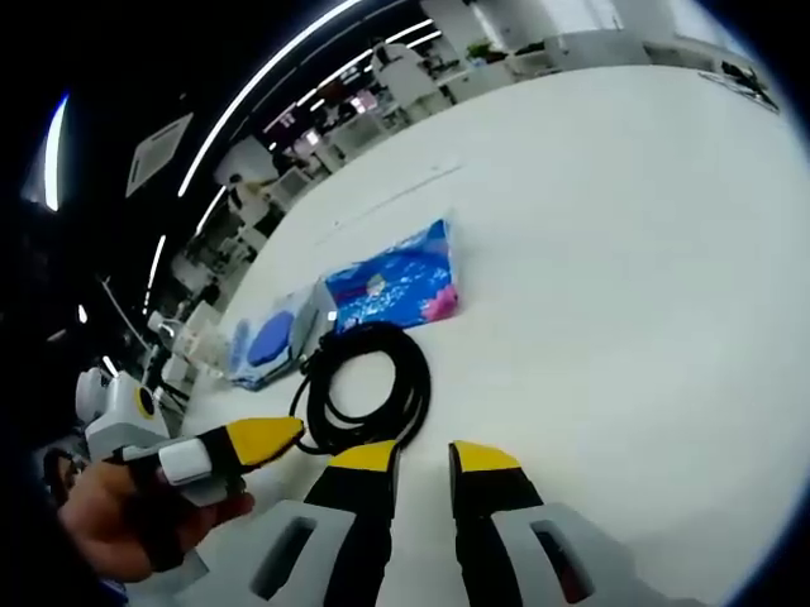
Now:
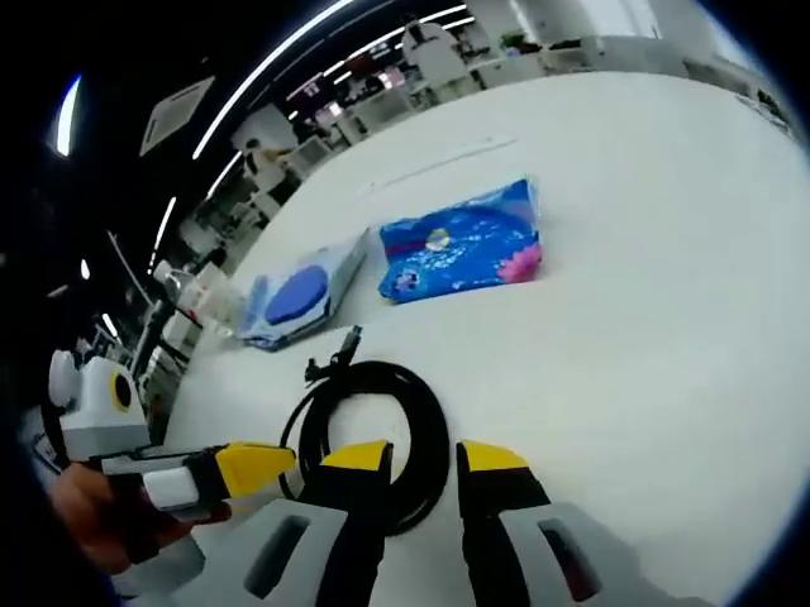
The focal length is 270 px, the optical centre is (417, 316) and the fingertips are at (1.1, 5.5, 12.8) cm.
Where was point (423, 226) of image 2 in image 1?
[362, 274]
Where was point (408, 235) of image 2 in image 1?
[349, 284]
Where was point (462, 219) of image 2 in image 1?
[395, 263]
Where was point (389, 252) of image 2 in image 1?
[336, 299]
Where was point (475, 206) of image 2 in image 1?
[405, 249]
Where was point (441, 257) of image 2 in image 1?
[378, 301]
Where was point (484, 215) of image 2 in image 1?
[413, 257]
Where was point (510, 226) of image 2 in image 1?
[434, 265]
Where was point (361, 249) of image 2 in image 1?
[315, 298]
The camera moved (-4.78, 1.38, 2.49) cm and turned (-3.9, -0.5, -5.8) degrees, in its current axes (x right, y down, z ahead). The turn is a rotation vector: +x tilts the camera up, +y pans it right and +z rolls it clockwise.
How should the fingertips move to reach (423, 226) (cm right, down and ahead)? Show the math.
Match in image 1: (362, 274)
Lens distortion: small
With the camera's turn undone = (362, 274) rotated by (3.9, 0.5, 5.8) degrees = (369, 250)
Shift in x = 369 - 423 = -54 px
Pixels from centre = 369 - 417 = -48 px
Depth = (focal length * move right - pixels from centre * move ahead) / shift = (270 * (-4.78) - (-48) * 2.49) / (-54) = (-1290.6 - (-119.52)) / (-54) = -1171.08 / (-54) = 21.7 cm
Right of the camera ≈ 0.5 cm
Down from the camera ≈ -7.5 cm
From the fingertips = (right, down, depth) - fingertips = (0.5, -7.5, 21.7) - (1.1, 5.5, 12.8) = (-0.6, -13.0, 8.9) cm
Between the fingers? no
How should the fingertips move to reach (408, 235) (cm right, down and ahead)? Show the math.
Match in image 1: (349, 284)
Lens distortion: small
With the camera's turn undone = (349, 284) rotated by (3.9, 0.5, 5.8) degrees = (355, 259)
Shift in x = 355 - 408 = -53 px
Pixels from centre = 355 - 417 = -62 px
Depth = (focal length * move right - pixels from centre * move ahead) / shift = (270 * (-4.78) - (-62) * 2.49) / (-53) = (-1290.6 - (-154.38)) / (-53) = -1136.22 / (-53) = 21.4 cm
Right of the camera ≈ -0.7 cm
Down from the camera ≈ -6.7 cm
From the fingertips = (right, down, depth) - fingertips = (-0.7, -6.7, 21.4) - (1.1, 5.5, 12.8) = (-1.8, -12.2, 8.6) cm
Between the fingers? no
